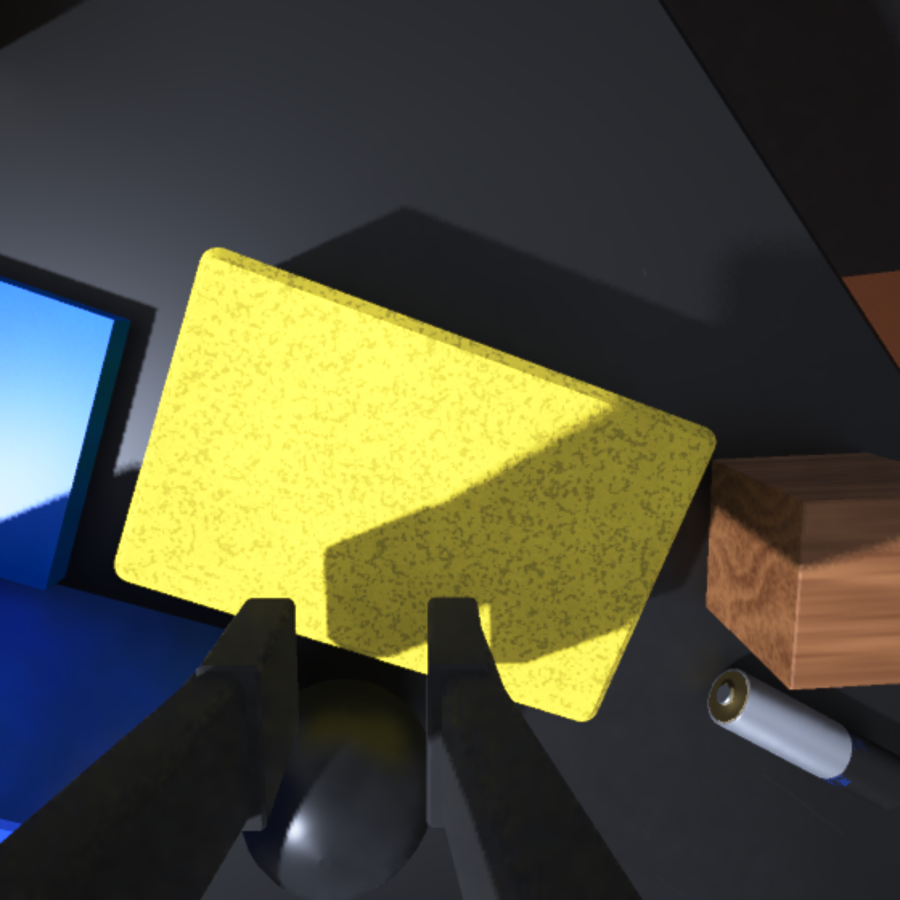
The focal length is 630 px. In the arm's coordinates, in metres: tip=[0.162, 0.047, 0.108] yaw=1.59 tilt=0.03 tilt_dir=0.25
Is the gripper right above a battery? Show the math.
Battery: pixel (805, 738)
Where the gripper would land: (369, 627)
Gap right in the image: about 0.101 m
Gap up in the image: about -0.042 m
Image right, in the arm's axes = (cos(yaw), sin(yaw)) = (cos(1.59), sin(1.59)) = (-0.019, 1.000)
Image up, in the arm's axes = (-sin(yaw), cos(yaw)) = (-1.000, -0.019)
Move = gap right * image right + gap up * image up = 0.101 * (-0.019, 1.000) + (-0.042) * (-1.000, -0.019) = (0.040, 0.102) m
Goal = tip + move = (0.162, 0.047) + (0.040, 0.102) = (0.202, 0.149) m
Length of the move = sqrt(0.040^2 + 0.102^2) = 0.110 m
Lined up (within 0.02 m)? 0.110 >= 0.02, so no
